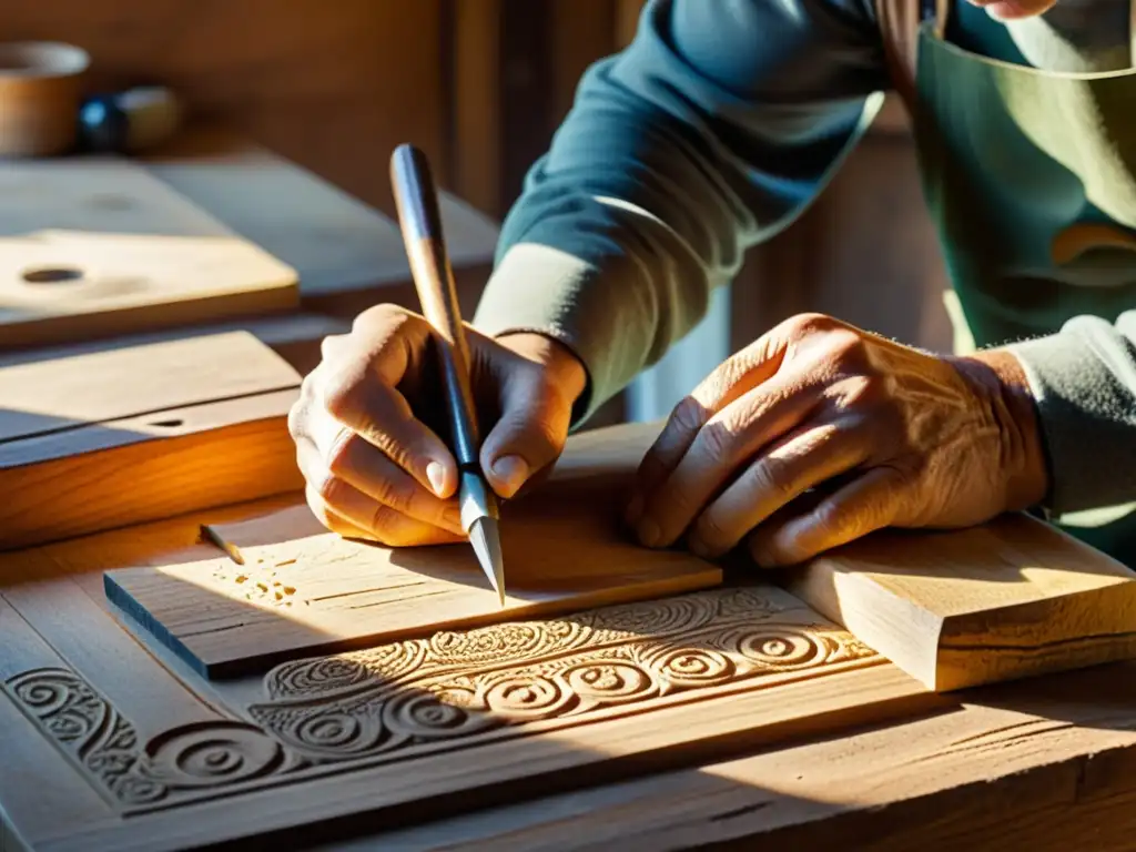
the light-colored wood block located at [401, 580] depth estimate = 95cm
